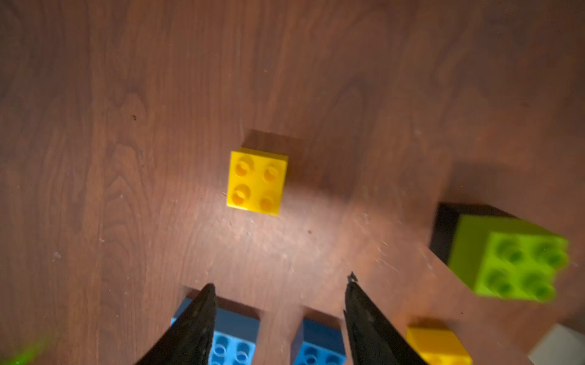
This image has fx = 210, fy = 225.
> If a printer prints this photo starting from its bottom edge, which of the small square blue four-stud brick at (317, 347) or the lime green lego brick at (508, 257) gets printed first?
the small square blue four-stud brick
> Which is nearer the left edge of the frame, the lime green lego brick at (508, 257) or the small square blue four-stud brick at (317, 347)?
the small square blue four-stud brick
> If the lime green lego brick at (508, 257) were put where the small square blue four-stud brick at (317, 347) is and the small square blue four-stud brick at (317, 347) where the lime green lego brick at (508, 257) is, would the small square blue four-stud brick at (317, 347) be moving away from the camera?
no
> Shove the yellow brick at (257, 168) away from the lime green lego brick at (508, 257): does it go left or right in this picture?
left
> If a depth map placed the small square blue four-stud brick at (317, 347) at the distance where the lime green lego brick at (508, 257) really is, would the mapped distance for the small square blue four-stud brick at (317, 347) be too high or too low?
too low
